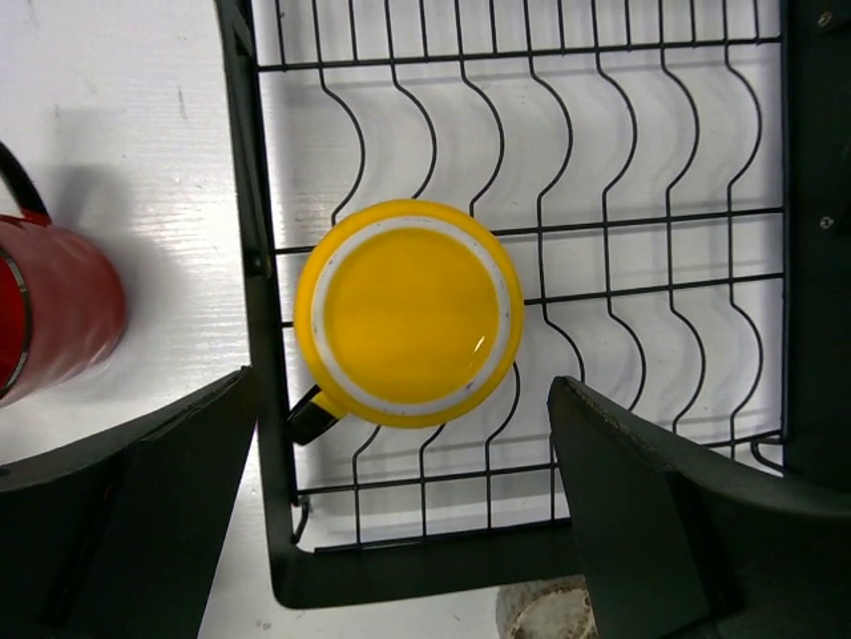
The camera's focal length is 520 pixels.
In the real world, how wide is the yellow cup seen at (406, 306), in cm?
That'd be about 8.1 cm.
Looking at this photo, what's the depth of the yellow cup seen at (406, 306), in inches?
Approximately 7.3 in.
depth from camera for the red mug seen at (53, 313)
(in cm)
The red mug seen at (53, 313) sits about 21.2 cm away.
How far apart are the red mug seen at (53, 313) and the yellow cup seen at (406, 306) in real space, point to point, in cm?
Around 14.8 cm.
